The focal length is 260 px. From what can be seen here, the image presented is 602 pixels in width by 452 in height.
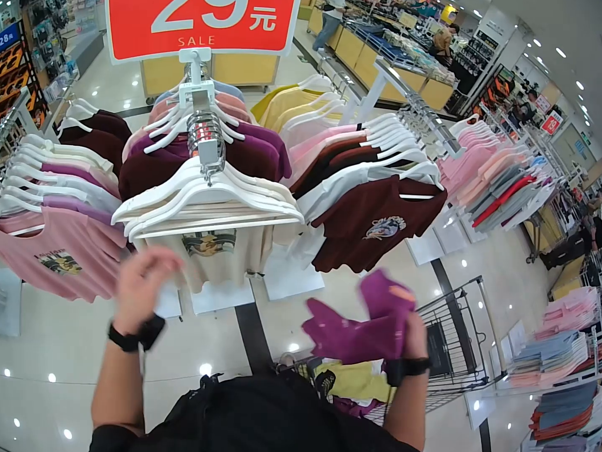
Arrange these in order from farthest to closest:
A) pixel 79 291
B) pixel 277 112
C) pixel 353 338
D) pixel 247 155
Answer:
pixel 277 112
pixel 79 291
pixel 247 155
pixel 353 338

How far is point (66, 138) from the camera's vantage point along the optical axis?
23.13 inches

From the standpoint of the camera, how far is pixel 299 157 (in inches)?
29.41

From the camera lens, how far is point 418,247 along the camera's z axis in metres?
2.084

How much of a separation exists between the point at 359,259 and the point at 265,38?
3.050ft

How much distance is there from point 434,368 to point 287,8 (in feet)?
4.609

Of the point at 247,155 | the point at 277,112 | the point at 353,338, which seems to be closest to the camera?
the point at 353,338

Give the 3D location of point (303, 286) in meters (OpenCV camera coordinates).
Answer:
(0.017, 0.378, 1.597)

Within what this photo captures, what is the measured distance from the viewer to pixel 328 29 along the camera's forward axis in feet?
10.533

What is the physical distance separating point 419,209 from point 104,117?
1158 mm

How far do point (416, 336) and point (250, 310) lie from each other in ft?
4.144

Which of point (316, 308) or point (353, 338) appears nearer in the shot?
point (353, 338)

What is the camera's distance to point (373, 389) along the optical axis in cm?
94.9

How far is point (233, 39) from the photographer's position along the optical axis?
28.8 centimetres

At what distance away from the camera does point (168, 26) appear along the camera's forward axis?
0.782 feet

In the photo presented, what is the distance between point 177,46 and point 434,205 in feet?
2.613

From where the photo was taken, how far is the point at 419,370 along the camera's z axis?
1.418 ft

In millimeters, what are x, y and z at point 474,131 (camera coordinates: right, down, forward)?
(1191, -640, 1384)

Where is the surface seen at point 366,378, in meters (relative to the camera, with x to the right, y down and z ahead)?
(0.284, 0.635, 0.923)

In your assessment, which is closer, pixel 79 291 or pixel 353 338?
pixel 353 338

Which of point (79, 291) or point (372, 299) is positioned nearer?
point (372, 299)

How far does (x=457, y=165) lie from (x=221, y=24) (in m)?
1.740

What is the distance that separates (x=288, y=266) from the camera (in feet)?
5.275
